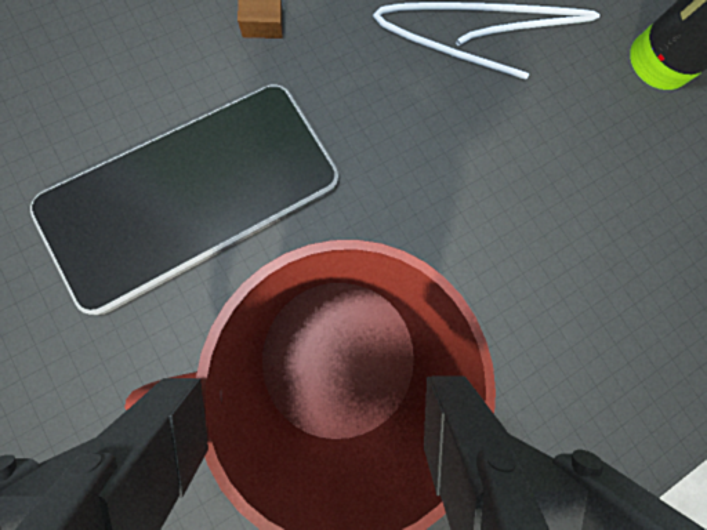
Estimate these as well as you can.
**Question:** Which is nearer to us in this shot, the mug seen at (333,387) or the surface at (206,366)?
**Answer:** The surface at (206,366)

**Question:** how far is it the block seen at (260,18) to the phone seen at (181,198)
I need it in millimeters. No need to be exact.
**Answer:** 123 mm

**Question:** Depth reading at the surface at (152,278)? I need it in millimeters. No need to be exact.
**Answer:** 189 mm

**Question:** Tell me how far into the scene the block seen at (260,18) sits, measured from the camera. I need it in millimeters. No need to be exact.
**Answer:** 216 mm

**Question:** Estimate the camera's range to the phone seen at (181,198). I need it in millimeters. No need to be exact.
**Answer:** 197 mm

